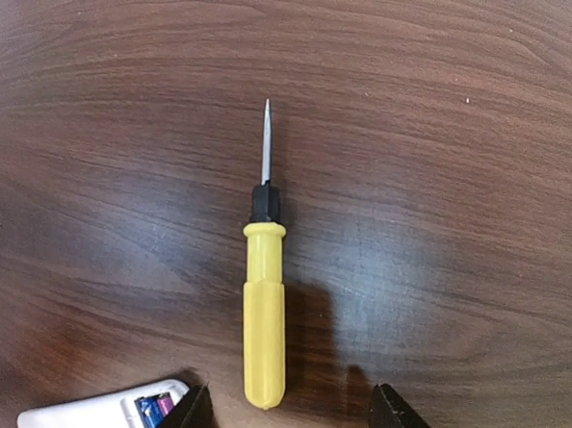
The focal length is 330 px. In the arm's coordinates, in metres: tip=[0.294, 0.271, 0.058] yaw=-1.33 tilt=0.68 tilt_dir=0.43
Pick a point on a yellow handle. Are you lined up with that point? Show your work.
Yellow handle: at (264, 289)
Going straight down, the gripper lands at: (307, 374)
Gap right in the picture ≈ -0.014 m
Gap up in the picture ≈ 0.039 m
Picture right, in the arm's axes = (cos(yaw), sin(yaw)) = (cos(-1.33), sin(-1.33)) = (0.238, -0.971)
Picture up, in the arm's axes = (-sin(yaw), cos(yaw)) = (0.971, 0.238)
Move = gap right × picture right + gap up × picture up = -0.014 × (0.238, -0.971) + 0.039 × (0.971, 0.238) = (0.035, 0.023) m
Target = tip + move = (0.294, 0.271) + (0.035, 0.023) = (0.329, 0.294) m
Distance to move = √(0.035² + 0.023²) = 0.042 m
Lined up (within 0.02 m)? 0.042 ≥ 0.02, so no
